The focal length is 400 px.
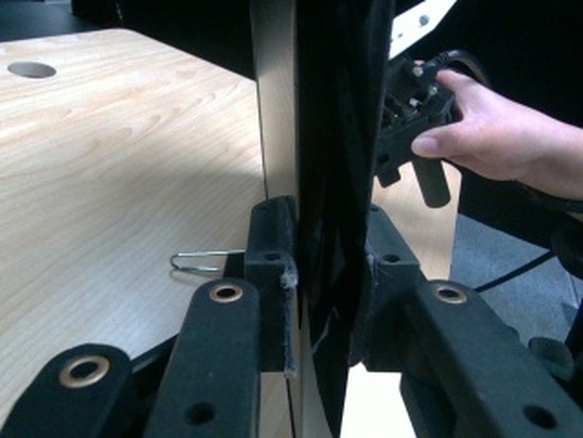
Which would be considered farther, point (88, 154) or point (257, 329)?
point (88, 154)

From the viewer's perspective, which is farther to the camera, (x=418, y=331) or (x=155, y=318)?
(x=155, y=318)

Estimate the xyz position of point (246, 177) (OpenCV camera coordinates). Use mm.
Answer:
(-45, -41, 394)

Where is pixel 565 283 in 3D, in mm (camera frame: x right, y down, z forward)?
(993, 235, 1463)

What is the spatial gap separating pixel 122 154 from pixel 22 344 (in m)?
0.208

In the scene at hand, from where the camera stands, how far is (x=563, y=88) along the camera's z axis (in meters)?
0.987

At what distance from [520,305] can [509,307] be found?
5.5 centimetres

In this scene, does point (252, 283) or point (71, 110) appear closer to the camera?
point (252, 283)

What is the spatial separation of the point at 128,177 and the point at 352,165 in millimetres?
315

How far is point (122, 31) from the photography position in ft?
2.102

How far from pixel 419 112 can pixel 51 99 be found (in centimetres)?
37.5

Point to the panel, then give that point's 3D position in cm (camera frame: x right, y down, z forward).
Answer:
(328, 110), at (0.6, -1.8, 6.4)

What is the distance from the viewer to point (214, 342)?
0.198ft

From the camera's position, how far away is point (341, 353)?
0.282 feet

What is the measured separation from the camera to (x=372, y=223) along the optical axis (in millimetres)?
94

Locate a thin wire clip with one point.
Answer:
(203, 265)

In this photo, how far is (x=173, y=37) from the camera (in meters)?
1.152

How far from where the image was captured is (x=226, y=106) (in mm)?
517

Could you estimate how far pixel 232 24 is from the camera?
110.6cm
